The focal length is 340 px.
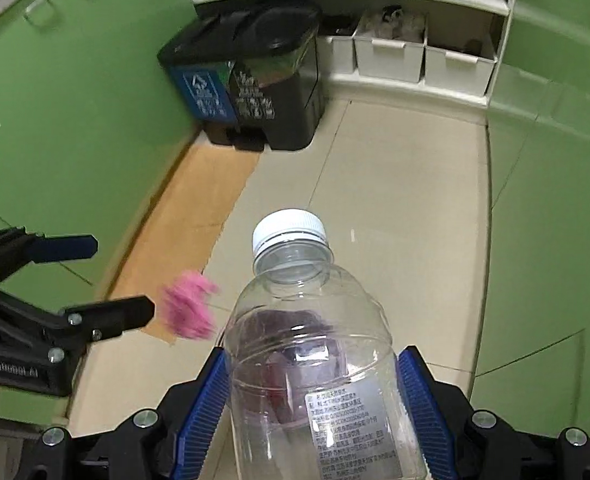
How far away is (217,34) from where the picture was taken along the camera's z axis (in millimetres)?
750

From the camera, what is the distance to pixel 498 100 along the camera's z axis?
2.435 feet

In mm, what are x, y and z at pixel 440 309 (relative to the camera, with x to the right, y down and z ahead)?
(319, 148, 673)

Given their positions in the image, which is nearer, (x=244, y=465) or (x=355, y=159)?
(x=244, y=465)

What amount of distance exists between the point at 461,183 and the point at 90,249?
2.853 feet

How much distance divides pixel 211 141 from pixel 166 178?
0.196 meters

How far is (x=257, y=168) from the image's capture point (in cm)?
97.3

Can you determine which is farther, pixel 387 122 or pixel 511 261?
pixel 387 122

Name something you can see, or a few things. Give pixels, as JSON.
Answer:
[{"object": "clear plastic bottle", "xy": [324, 408]}, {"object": "ball", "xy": [188, 303]}]

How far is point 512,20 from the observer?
0.567 metres

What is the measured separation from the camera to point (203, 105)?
90.9cm

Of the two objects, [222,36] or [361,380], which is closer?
[361,380]

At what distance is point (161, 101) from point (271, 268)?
3.090 ft

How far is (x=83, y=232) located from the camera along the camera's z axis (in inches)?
28.22

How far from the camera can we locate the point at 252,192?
0.930 m

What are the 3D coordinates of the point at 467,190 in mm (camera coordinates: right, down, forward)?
(460, -141, 808)

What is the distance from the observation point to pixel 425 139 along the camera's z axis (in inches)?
36.35

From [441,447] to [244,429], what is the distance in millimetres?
61
